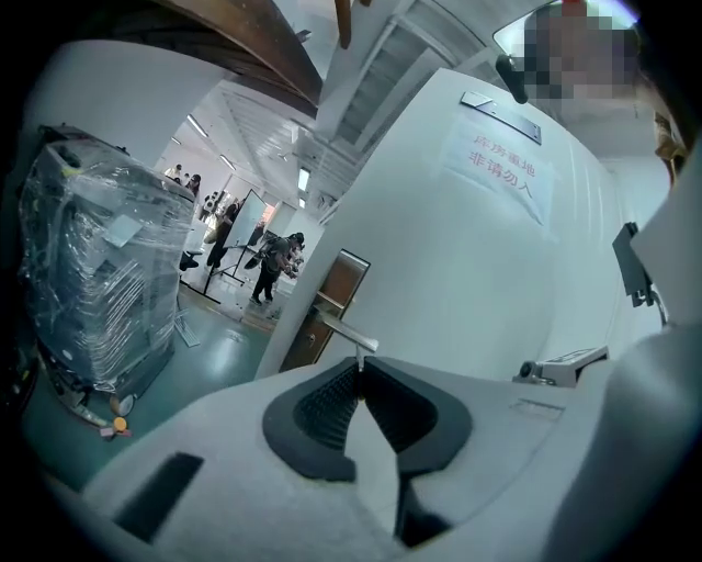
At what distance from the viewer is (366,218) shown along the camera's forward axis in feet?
1.081

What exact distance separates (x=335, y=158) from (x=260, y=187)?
332.8 cm

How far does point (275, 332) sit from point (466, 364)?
0.411 m

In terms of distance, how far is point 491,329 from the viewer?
25.8 cm

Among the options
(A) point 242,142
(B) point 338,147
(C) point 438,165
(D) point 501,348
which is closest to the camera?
(D) point 501,348

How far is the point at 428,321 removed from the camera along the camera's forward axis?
0.947 feet

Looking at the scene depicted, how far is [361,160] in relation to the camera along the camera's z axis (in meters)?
1.759

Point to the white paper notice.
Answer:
(500, 171)

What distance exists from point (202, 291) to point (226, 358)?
1307 mm

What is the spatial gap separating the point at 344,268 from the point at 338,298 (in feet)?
0.197

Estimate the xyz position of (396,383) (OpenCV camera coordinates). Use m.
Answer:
(0.022, 0.053, 0.075)

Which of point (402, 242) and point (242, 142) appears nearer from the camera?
point (402, 242)

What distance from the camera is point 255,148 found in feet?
8.760

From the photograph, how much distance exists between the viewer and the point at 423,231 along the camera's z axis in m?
0.302

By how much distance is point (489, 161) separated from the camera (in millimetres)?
272

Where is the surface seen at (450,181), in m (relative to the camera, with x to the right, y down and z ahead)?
(0.207, -0.209, 0.294)

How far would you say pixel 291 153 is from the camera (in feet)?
7.466

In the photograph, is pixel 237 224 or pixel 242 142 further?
pixel 242 142
